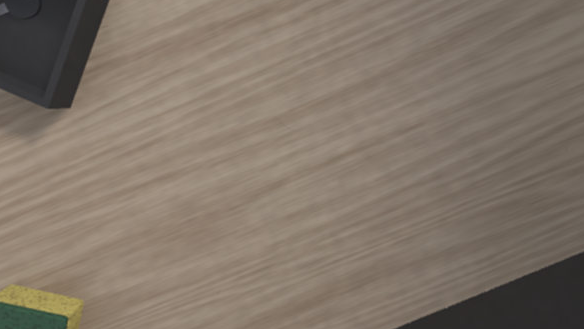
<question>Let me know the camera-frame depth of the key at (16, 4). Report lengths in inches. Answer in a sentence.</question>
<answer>The z-distance from the camera to the key at (16, 4) is 11 inches.</answer>
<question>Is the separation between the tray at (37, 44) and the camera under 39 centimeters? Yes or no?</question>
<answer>yes</answer>
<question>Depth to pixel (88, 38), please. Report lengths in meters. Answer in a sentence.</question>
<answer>The z-distance from the camera to pixel (88, 38) is 0.29 meters.</answer>
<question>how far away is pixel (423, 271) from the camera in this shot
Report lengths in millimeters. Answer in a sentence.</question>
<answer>The camera sees pixel (423, 271) at a depth of 351 millimeters.</answer>
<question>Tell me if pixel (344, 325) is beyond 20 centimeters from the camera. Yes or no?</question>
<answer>yes</answer>
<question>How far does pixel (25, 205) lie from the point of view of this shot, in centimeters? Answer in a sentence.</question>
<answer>The distance between the lens and pixel (25, 205) is 32 centimeters.</answer>
